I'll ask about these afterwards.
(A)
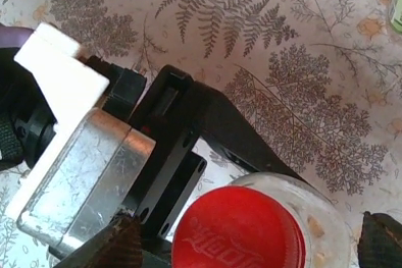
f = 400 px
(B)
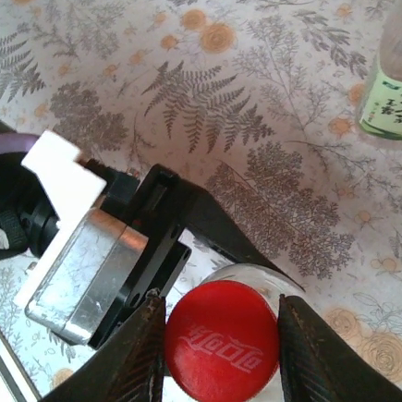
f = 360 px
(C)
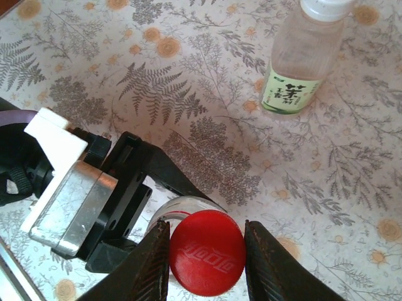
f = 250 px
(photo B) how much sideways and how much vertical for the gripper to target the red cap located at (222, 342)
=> Shift 0.0cm left and 0.1cm down.
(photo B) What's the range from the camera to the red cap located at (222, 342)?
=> 8.9cm from the camera.
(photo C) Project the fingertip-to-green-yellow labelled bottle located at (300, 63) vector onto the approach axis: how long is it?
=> Looks like 17.4cm.
